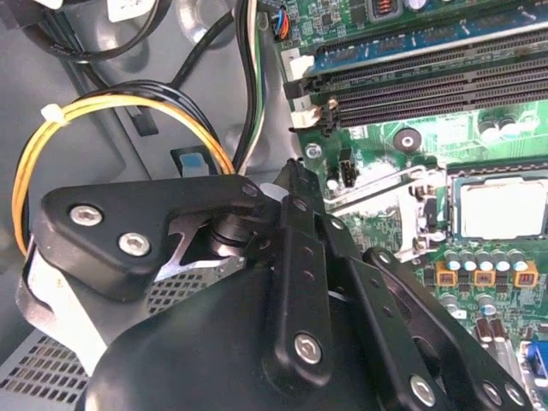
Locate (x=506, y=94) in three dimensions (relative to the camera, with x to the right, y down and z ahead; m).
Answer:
(0.088, -0.041, 0.127)

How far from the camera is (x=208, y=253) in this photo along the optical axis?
4.40 inches

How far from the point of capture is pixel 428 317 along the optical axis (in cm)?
10.1

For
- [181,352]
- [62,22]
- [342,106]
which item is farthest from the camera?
[62,22]

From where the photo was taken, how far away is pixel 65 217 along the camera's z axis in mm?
70

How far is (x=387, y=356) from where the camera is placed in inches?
2.84

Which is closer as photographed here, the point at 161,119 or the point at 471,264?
the point at 471,264

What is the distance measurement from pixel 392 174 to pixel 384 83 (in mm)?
45

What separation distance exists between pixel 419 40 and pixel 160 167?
163 mm

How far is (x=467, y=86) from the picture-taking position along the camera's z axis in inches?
5.05

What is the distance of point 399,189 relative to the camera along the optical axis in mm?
165

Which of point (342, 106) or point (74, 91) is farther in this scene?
point (74, 91)

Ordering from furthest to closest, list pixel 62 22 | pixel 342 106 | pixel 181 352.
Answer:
pixel 62 22 → pixel 342 106 → pixel 181 352

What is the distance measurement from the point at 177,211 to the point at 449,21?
0.110 meters

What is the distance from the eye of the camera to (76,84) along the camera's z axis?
0.582ft

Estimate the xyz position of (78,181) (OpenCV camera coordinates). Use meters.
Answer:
(-0.101, -0.011, 0.175)

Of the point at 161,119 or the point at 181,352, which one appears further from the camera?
the point at 161,119

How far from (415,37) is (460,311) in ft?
0.550

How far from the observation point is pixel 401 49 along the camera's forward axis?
4.19 inches

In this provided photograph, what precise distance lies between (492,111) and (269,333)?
5.10 inches

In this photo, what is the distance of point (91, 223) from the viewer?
0.236 ft

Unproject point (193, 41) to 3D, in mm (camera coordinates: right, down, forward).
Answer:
(-38, -78, 163)

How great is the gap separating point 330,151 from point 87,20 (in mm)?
140
